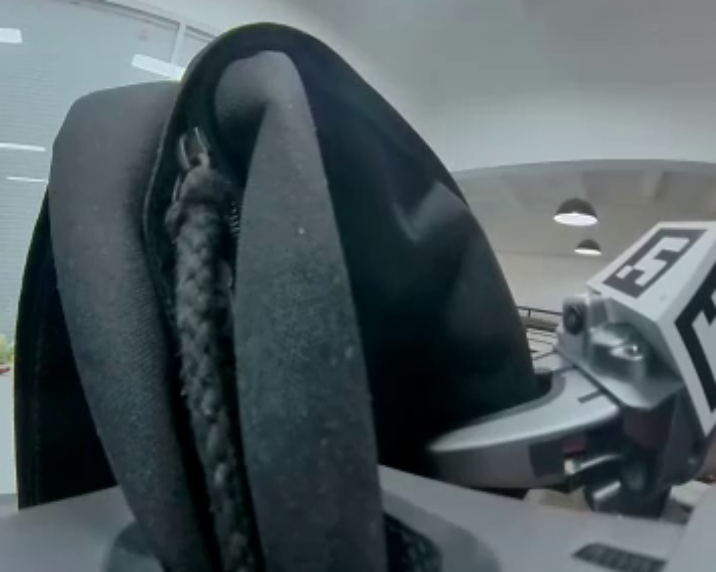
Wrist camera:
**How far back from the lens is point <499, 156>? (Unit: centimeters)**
243.5 centimeters.

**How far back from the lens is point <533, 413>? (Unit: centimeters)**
14.5 centimeters.

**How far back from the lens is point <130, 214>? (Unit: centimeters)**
6.6 centimeters.

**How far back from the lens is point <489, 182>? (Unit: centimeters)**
279.6 centimeters.

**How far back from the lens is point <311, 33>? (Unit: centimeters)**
173.7 centimeters.

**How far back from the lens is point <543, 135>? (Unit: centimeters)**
227.0 centimeters.

